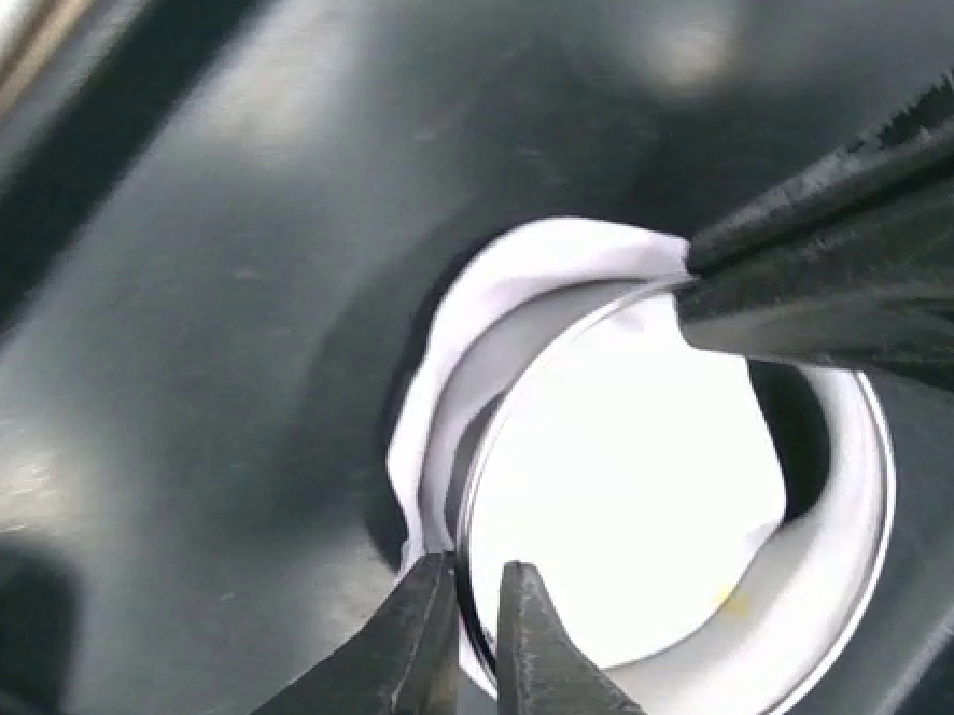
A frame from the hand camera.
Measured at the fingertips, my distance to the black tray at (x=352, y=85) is 8.6 cm.
